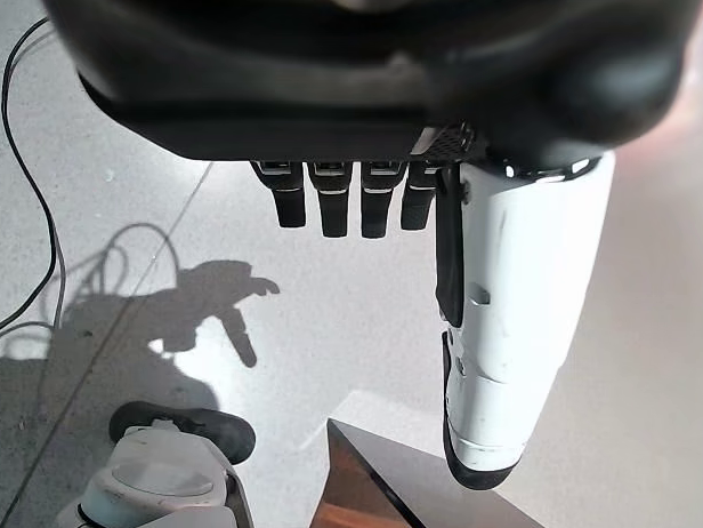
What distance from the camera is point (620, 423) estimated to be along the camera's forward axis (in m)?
0.859

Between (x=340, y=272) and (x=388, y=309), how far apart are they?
11.4 centimetres

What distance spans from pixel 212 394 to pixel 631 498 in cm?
93.2

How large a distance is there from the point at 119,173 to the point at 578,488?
103.3cm

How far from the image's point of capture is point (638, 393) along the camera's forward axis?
2.980 ft

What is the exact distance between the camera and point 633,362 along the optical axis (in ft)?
3.054

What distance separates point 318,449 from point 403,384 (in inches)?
7.13

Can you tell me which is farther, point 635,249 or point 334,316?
point 635,249

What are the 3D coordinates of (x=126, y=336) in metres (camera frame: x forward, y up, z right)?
(0.509, -0.098, -0.303)

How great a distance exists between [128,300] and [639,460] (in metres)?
1.115

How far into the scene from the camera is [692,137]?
1373 millimetres

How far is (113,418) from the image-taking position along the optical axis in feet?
1.589

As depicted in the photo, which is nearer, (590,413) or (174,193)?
(174,193)

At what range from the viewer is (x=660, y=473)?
87.2cm

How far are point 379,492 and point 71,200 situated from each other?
1.798 feet

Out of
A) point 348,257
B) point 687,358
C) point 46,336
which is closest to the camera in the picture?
point 46,336

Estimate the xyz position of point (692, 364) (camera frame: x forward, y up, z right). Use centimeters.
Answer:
(102.8, -28.3, 96.6)

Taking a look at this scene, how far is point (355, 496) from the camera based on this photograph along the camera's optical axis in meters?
0.567

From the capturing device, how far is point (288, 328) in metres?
0.603

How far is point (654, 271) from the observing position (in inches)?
41.85

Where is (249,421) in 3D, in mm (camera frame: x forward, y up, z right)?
(547, -229, -148)

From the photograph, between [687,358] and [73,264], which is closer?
[73,264]

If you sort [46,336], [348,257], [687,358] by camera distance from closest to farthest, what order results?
[46,336]
[348,257]
[687,358]
